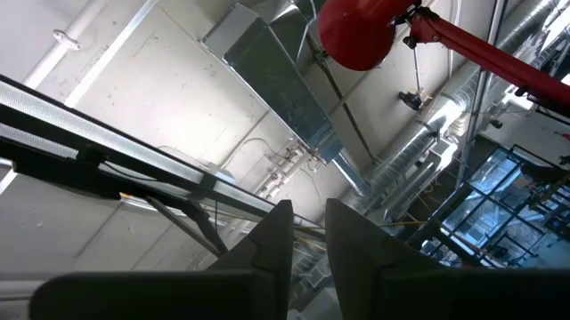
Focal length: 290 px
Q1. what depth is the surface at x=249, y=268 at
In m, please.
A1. 0.06 metres

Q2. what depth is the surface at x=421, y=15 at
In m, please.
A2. 0.34 metres

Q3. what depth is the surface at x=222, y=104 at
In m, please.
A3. 2.30 metres

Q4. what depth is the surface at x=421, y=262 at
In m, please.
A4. 0.06 metres

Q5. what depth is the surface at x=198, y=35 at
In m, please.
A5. 1.87 metres

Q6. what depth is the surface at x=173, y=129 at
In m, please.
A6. 2.15 metres

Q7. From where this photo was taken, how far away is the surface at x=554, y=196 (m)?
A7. 4.98 metres

